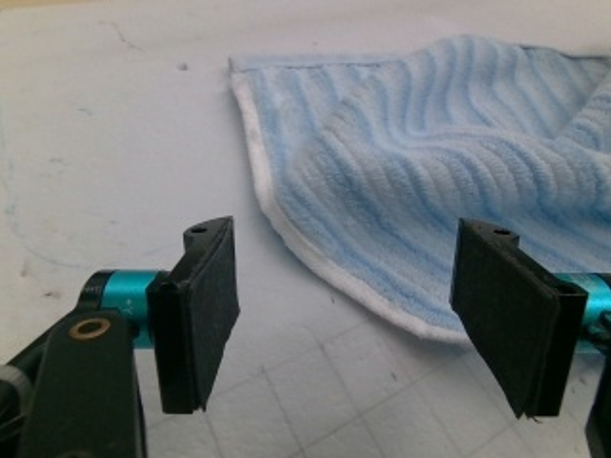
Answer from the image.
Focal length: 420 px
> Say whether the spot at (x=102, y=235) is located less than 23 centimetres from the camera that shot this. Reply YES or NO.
YES
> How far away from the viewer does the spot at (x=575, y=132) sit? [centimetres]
20.3 centimetres
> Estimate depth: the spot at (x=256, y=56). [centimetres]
24.4 centimetres
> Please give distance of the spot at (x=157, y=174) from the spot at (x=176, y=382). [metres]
0.121 metres
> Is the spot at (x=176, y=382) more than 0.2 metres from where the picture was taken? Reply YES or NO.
NO
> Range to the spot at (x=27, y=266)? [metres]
0.141 metres
